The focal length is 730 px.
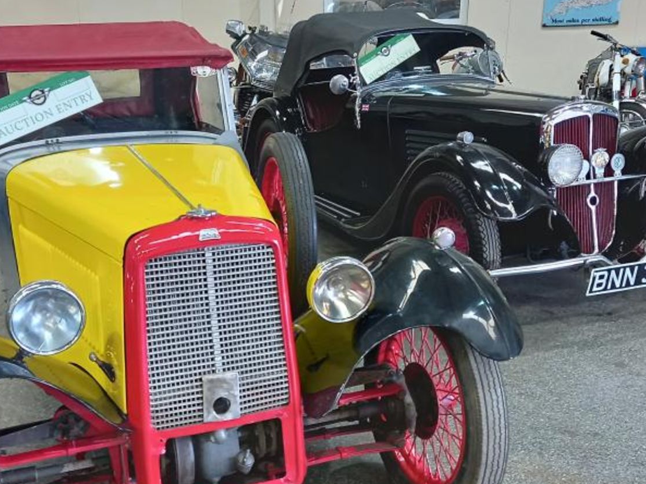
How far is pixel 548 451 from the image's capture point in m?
2.85

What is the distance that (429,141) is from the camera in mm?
4400

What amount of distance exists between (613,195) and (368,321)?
2.27m

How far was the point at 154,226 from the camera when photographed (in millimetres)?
2004

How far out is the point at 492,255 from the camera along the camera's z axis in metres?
3.68

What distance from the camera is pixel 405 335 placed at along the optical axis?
8.85 feet

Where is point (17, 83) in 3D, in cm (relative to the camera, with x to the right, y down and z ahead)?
(-126, -65, 299)

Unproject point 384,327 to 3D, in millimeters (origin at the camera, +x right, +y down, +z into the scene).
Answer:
(178, 253, 2146)

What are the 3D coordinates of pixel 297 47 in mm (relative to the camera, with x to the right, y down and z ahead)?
(-186, -1318, 5124)

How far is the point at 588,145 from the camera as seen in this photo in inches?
154

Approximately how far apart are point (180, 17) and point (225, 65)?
21.0 ft

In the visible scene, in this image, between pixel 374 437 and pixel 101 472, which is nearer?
pixel 101 472

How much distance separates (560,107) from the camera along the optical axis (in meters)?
3.93

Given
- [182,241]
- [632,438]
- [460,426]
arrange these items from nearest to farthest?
1. [182,241]
2. [460,426]
3. [632,438]

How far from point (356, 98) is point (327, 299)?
2.94 metres

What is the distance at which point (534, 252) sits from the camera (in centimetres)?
414

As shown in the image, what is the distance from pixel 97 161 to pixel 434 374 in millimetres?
1432

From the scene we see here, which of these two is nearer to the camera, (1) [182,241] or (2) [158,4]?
(1) [182,241]

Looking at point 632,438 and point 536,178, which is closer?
point 632,438

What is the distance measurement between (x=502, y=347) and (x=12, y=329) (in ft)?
4.40

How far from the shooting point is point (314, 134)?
5313mm

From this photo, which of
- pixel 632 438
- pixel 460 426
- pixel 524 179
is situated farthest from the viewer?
pixel 524 179

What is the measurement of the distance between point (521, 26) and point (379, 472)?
7403mm
